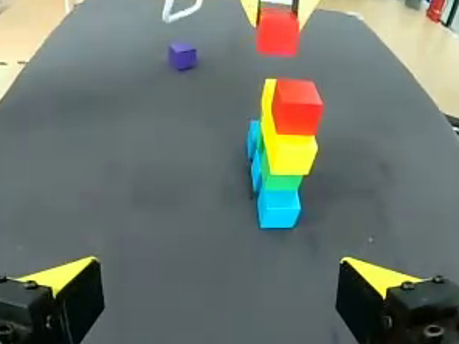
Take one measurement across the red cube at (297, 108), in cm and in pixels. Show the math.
True span ≈ 4.2 cm
Endpoints: (297, 79), (297, 134)
Span in the image = 134 - 79 = 55 px
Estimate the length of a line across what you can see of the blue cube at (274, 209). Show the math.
True span ≈ 3.5 cm
Endpoints: (258, 209), (300, 209)
Span in the image = 300 - 258 = 42 px
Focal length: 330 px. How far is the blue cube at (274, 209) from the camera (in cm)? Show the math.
Distance = focal length · true span / span in the image = 330 · 3.5 / 42 = 27.5 cm
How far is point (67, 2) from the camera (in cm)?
206.7
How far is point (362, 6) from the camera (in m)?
3.354
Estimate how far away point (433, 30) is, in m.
3.276
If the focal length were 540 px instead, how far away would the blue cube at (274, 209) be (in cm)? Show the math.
Distance = focal length · true span / span in the image = 540 · 3.5 / 42 = 45.0 cm
